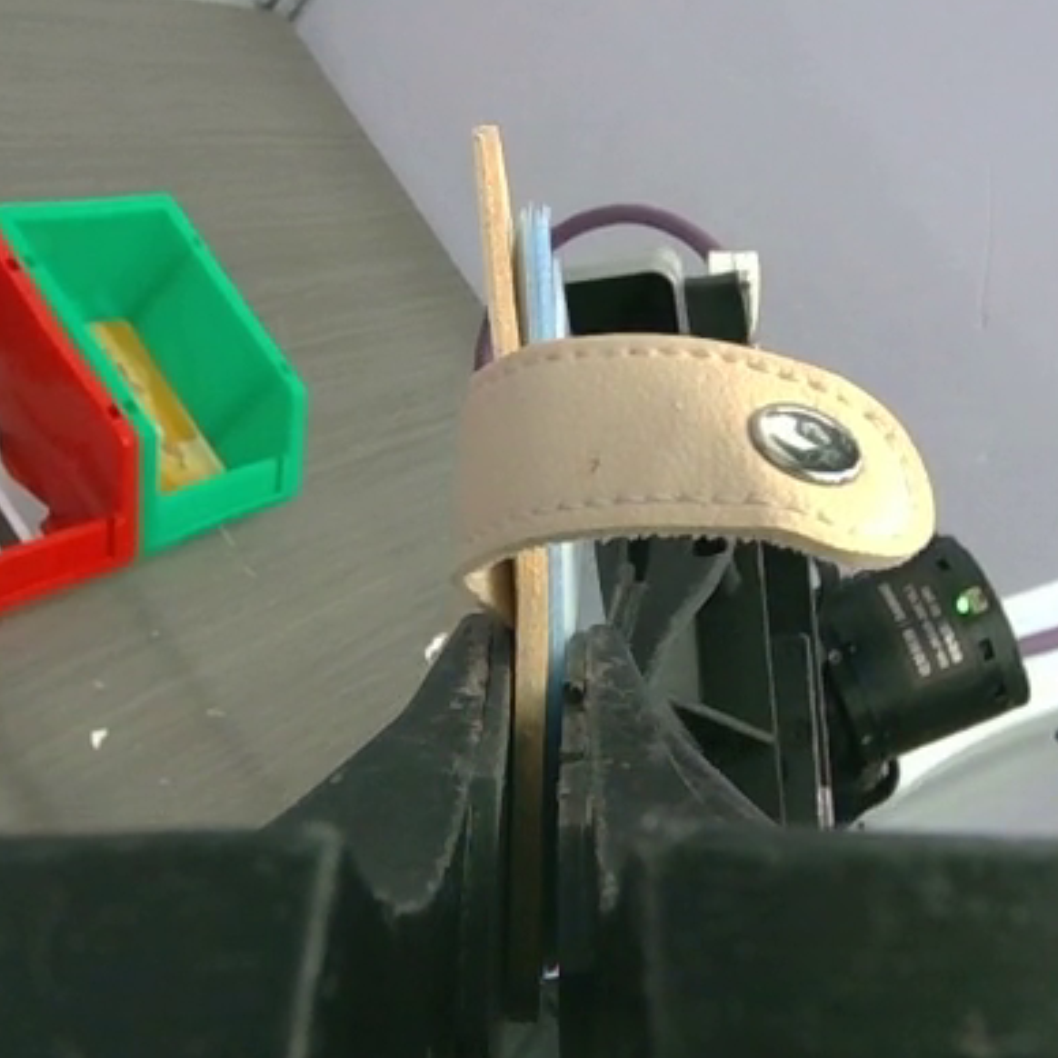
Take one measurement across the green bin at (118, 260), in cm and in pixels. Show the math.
Real size ≈ 18.1 cm
Edge pixels: (102, 201), (241, 512)
Size in pixels = sqrt((241 - 102)^2 + (512 - 201)^2) = 341 px
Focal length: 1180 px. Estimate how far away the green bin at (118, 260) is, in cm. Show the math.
Distance from the camera = focal length * real size / size in pixels = 1180 * 18.1 / 341 = 62.6 cm
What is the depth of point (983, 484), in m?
0.84
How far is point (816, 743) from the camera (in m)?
0.26
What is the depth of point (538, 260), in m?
0.15
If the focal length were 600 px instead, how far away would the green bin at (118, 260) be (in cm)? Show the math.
Distance from the camera = focal length * real size / size in pixels = 600 * 18.1 / 341 = 31.8 cm
